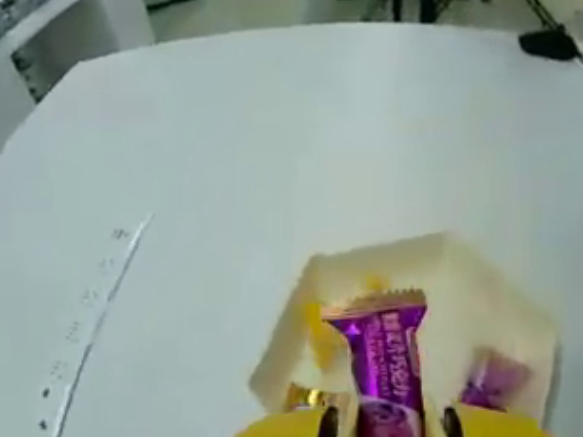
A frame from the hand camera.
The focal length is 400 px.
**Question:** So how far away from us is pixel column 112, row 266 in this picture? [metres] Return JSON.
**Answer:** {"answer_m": 0.417}

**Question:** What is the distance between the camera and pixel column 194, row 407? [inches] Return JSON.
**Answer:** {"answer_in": 11.7}

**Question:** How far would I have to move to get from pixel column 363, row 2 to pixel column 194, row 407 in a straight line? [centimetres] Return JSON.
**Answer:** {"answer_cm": 284.2}

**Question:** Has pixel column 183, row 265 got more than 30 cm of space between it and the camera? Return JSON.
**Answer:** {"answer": true}

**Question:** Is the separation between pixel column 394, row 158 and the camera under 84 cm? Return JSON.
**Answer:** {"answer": true}

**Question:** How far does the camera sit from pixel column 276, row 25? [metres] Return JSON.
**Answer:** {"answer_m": 2.545}

